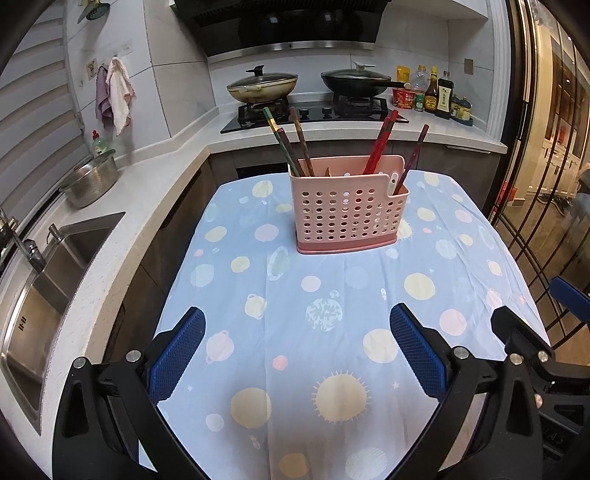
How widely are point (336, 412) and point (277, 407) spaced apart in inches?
2.78

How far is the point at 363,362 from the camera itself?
24.8 centimetres

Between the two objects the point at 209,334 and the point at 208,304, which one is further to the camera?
the point at 208,304

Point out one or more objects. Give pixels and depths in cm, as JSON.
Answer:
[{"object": "pink basket", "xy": [349, 207], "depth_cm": 32.1}]

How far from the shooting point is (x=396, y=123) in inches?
29.46

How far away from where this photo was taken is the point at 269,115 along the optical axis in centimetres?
28.7

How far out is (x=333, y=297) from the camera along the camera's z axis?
1.056 ft

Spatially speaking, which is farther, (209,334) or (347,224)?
(347,224)

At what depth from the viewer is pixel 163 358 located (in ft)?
0.206

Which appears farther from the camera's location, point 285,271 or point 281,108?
point 281,108

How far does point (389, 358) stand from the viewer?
0.808 feet

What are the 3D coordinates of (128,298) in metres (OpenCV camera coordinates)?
(-0.317, 0.112, 0.337)

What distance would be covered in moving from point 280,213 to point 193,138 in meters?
0.650

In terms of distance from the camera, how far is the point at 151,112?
0.611 meters

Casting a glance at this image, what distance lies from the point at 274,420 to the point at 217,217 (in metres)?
0.413

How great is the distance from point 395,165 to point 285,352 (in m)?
0.333

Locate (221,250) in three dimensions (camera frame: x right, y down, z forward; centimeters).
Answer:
(-13.8, 2.1, 40.9)

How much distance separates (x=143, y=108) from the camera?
0.594m
